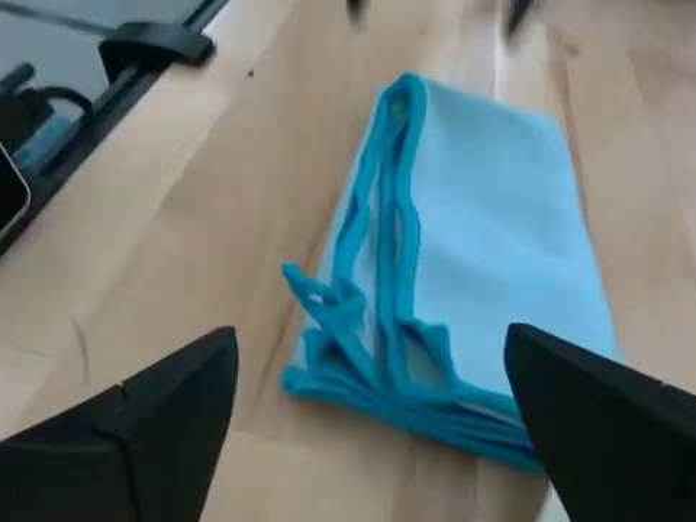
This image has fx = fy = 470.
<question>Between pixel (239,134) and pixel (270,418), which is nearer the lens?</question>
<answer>pixel (270,418)</answer>
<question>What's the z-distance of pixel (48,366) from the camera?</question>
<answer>0.148 metres</answer>
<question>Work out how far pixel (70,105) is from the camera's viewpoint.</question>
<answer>0.223 metres</answer>
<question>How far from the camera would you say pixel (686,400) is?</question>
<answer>0.071 metres</answer>
